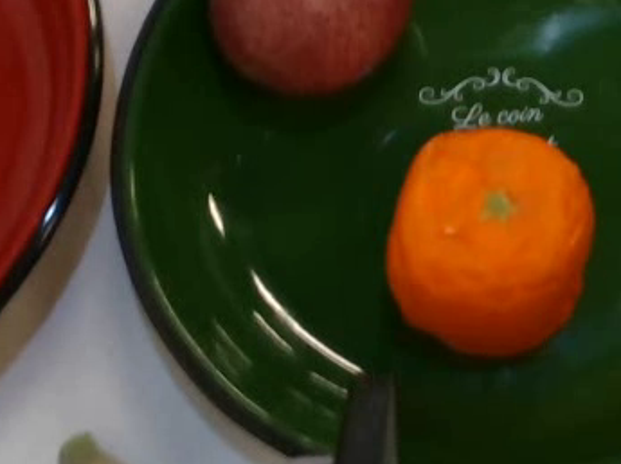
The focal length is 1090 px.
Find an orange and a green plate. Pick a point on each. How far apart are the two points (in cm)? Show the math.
Orange: at (492, 231), depth ≈ 29.2 cm
Green plate: at (612, 6), depth ≈ 36.4 cm
Gap in the image plane ≈ 8.6 cm
Depth gap = 36.4 - 29.2 = 7.2 cm
Distance = sqrt(gap in the image plane^2 + depth gap^2) = sqrt(8.6^2 + 7.2^2) = 11.2 cm
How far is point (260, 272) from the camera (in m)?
0.34
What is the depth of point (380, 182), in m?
0.35
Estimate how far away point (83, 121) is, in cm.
32.9
